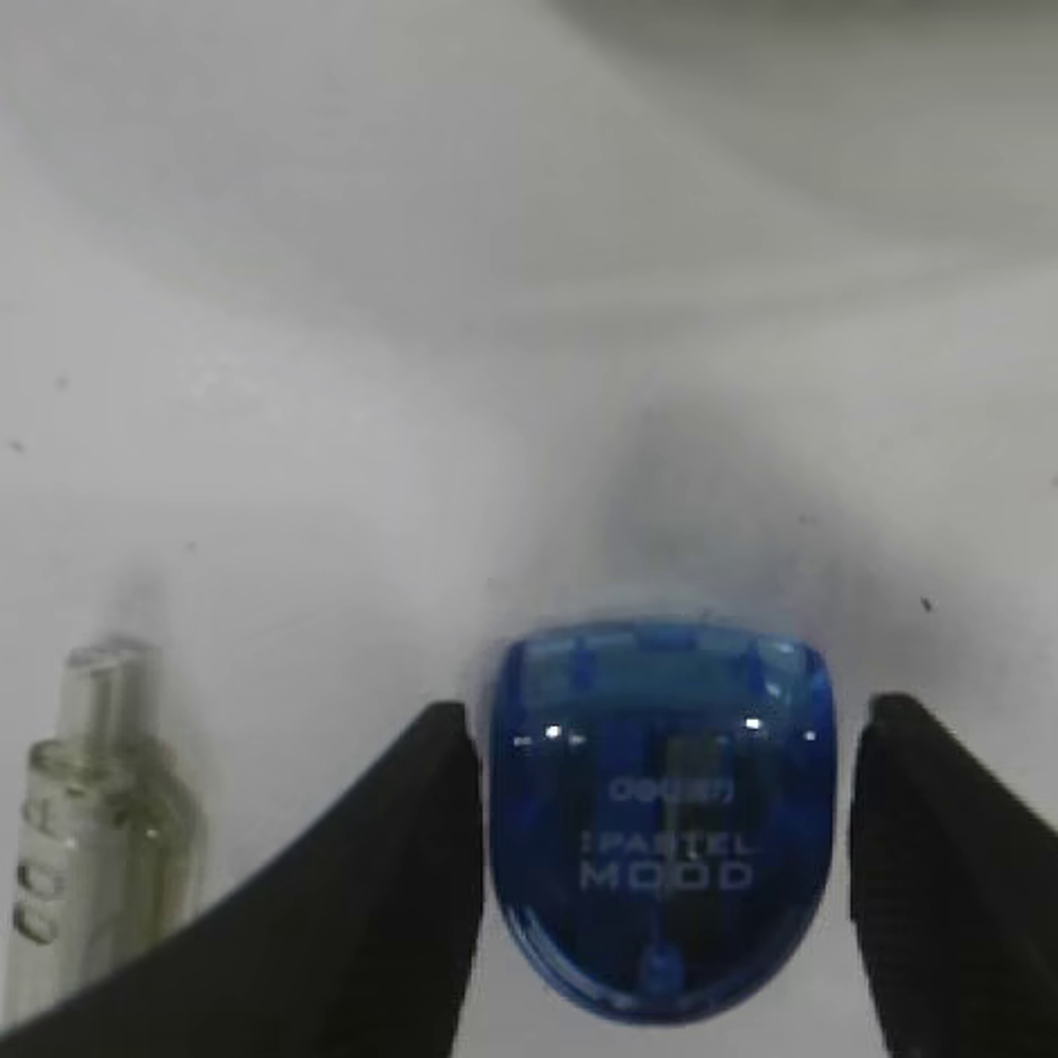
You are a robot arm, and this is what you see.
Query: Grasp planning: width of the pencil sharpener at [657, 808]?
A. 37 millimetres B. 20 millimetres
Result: A. 37 millimetres
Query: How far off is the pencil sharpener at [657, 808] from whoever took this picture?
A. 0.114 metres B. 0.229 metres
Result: A. 0.114 metres
